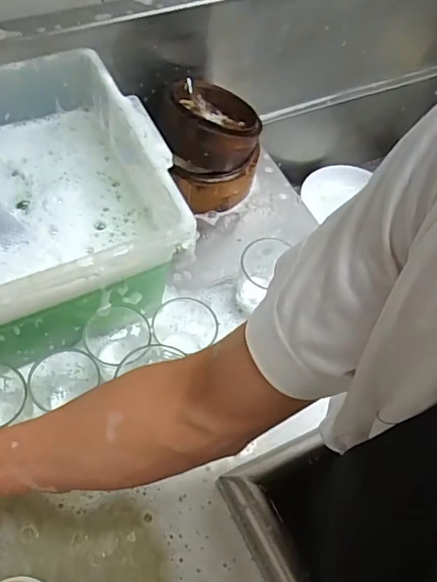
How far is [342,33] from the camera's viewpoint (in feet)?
2.677

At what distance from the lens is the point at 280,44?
29.96 inches

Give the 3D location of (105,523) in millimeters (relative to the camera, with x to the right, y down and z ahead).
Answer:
(-129, 266, 499)

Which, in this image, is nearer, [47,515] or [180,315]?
[47,515]

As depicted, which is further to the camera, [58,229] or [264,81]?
[264,81]

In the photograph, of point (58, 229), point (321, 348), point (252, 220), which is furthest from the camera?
point (252, 220)

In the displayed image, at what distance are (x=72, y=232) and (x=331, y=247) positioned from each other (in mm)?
352

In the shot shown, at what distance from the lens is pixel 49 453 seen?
358 mm

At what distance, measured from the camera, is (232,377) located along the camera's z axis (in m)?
0.303

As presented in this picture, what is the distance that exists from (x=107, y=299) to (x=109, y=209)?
0.109m

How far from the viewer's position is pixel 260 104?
0.856m

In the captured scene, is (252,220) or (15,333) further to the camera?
(252,220)

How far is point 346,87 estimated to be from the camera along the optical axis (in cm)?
93.0

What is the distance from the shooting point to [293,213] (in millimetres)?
788

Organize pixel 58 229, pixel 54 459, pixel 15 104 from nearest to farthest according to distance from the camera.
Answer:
pixel 54 459 < pixel 58 229 < pixel 15 104

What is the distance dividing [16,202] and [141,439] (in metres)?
0.351

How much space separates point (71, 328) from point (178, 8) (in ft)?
1.405

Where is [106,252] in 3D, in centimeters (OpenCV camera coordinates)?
(-11.0, -3.3, 45.5)

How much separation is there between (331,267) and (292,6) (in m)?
0.593

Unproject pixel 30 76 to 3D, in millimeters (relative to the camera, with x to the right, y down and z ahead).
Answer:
(-228, -250, 583)

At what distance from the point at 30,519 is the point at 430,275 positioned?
0.481m

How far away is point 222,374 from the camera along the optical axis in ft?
0.998

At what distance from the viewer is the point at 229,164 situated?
2.310 feet
